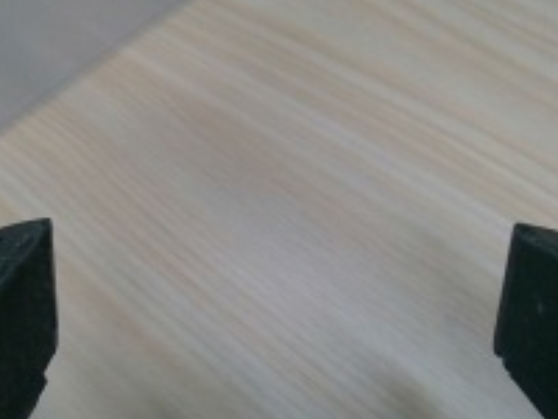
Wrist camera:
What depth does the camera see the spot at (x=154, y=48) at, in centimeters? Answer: 16.9 centimeters
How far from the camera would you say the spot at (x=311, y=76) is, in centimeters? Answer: 16.8 centimeters
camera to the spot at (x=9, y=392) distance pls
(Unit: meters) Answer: 0.076 meters
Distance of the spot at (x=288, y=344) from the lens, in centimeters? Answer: 12.8 centimeters
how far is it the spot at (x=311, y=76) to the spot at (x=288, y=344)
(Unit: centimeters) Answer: 7.7 centimeters
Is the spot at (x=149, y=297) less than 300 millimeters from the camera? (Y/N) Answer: Y
